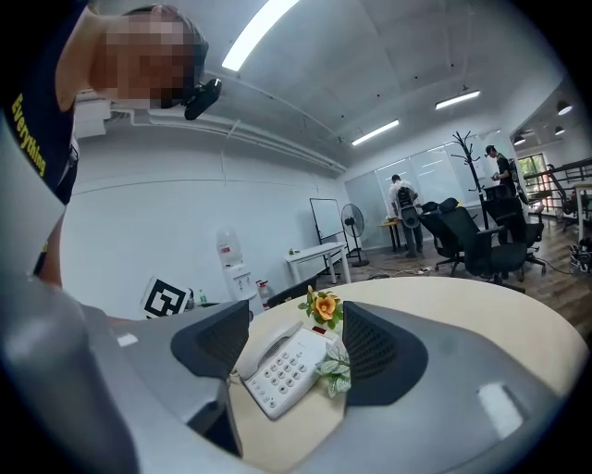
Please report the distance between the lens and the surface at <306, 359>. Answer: 22.6 cm
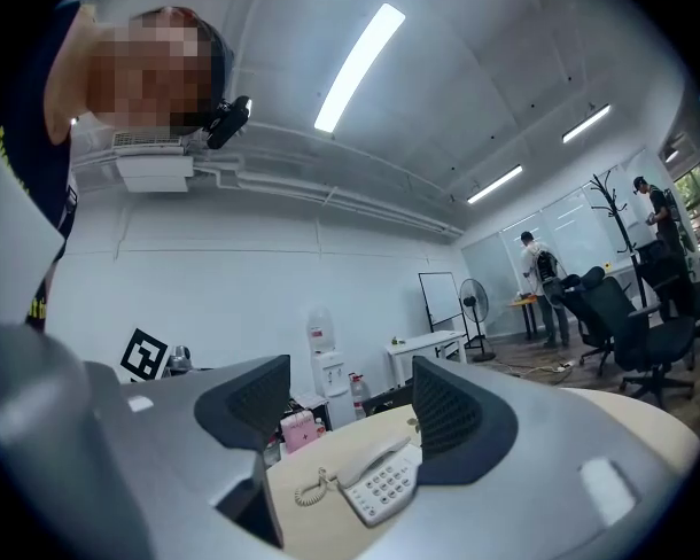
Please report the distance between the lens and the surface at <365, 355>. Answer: 221.4 cm
